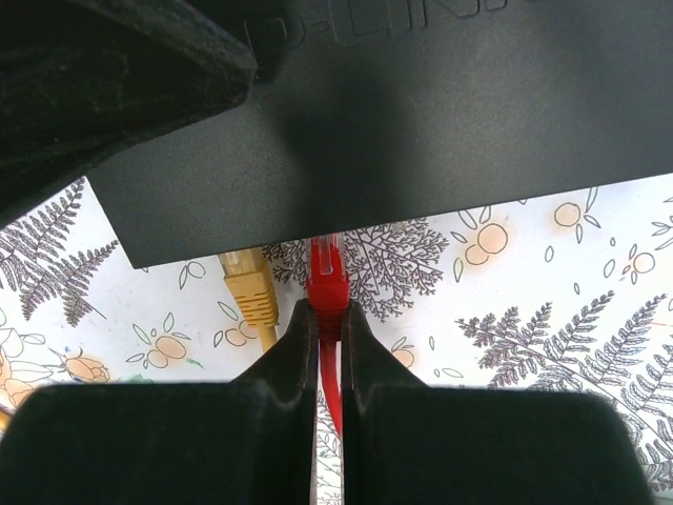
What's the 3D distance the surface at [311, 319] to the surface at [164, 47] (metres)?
0.082

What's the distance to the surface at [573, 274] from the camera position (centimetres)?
14.2

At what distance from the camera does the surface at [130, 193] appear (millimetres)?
110

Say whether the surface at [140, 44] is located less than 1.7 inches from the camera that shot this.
No

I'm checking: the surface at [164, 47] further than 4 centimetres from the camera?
Yes

